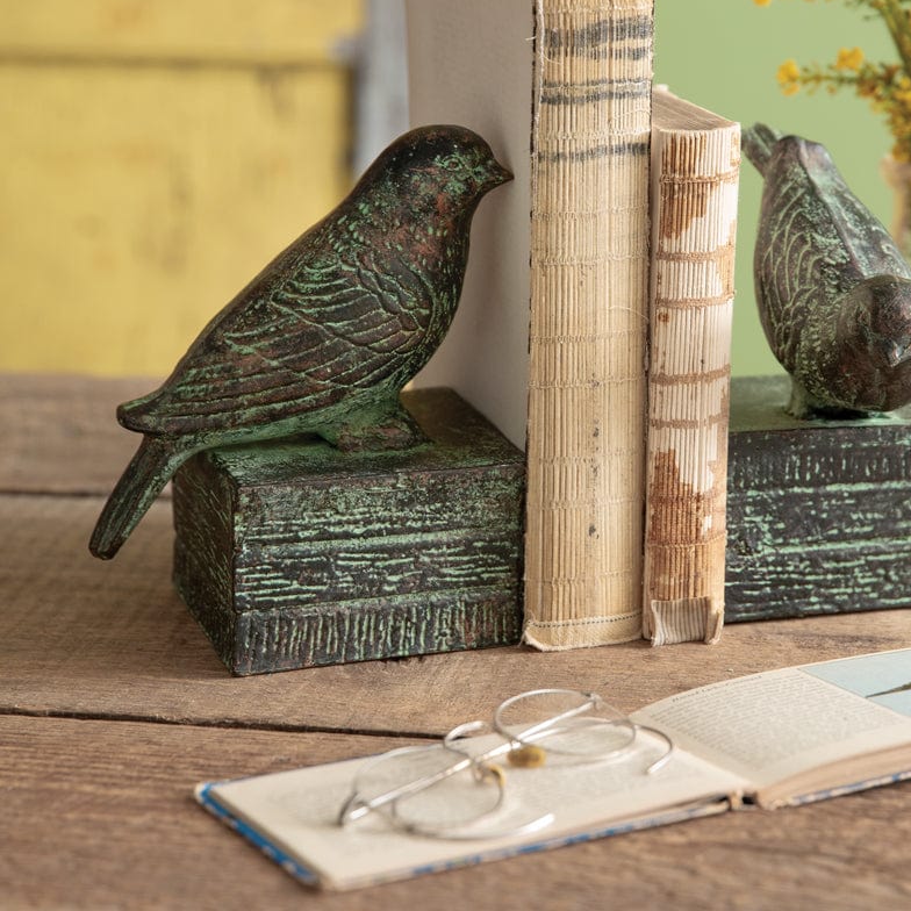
How wide does the perched bird figurine located at x=323, y=324 measure? [centimetres] No need to be exact. Spell it out.
seven centimetres

What is the longest measurement of the perched bird figurine located at x=323, y=324? [centimetres] No need to be exact. Spell it out.
seventeen centimetres

What is the depth value of the wire-rimmed eyeglasses? [centimetres] No need to be exact. Spell it out.
seventy-two centimetres

I'm wondering how far the perched bird figurine located at x=323, y=324 is from the wire-rimmed eyeglasses located at x=478, y=770. [centimetres] No need to be exact. Spell it out.
fifteen centimetres

